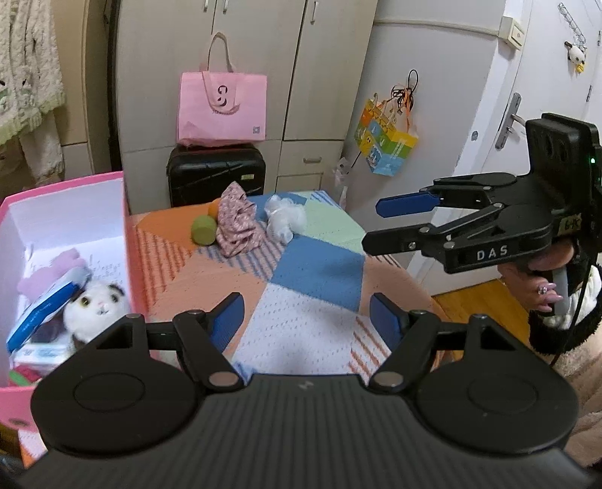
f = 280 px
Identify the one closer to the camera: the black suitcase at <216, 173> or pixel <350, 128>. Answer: The black suitcase at <216, 173>
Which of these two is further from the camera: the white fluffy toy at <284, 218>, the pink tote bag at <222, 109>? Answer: The pink tote bag
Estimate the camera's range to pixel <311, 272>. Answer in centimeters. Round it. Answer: 39cm
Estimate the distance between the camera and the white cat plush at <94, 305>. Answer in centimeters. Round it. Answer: 20cm
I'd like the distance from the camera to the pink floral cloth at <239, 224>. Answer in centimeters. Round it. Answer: 36cm
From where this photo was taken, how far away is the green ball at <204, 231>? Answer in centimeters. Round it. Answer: 37cm
